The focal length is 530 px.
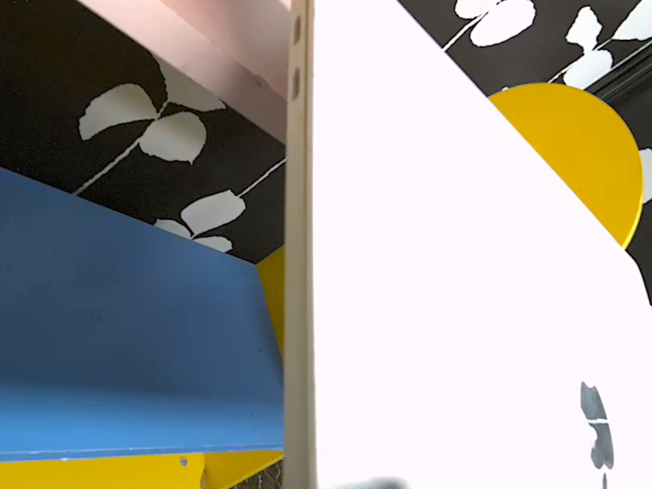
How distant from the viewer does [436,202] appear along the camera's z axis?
0.14 meters

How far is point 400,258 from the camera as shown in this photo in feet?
0.39

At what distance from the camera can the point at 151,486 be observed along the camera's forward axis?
53.6 cm

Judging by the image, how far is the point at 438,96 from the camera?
0.523 feet

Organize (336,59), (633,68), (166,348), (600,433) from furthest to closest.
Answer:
(633,68), (166,348), (600,433), (336,59)

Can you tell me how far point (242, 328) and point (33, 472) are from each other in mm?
205

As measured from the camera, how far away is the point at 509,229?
0.18 meters

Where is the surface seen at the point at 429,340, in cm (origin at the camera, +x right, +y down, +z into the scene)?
(2.4, 2.0, 11.7)

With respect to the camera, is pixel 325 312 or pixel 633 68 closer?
pixel 325 312

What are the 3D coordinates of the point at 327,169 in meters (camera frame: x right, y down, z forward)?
(0.001, -0.014, 0.105)

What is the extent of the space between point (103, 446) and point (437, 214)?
31.5 cm

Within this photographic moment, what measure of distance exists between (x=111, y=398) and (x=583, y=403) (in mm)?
320

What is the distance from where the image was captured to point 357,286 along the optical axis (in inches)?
4.00

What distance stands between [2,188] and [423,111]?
36.4 cm

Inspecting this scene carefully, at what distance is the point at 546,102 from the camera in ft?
1.59

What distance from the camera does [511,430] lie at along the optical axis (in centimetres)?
13.7

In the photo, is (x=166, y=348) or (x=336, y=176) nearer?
(x=336, y=176)

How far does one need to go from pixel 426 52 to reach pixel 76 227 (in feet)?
1.19

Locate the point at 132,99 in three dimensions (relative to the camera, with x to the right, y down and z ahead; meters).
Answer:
(-0.205, -0.146, 0.580)

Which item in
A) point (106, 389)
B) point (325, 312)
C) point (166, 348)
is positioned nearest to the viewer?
point (325, 312)

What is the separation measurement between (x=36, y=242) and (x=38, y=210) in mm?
28

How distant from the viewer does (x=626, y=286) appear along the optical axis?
270 millimetres
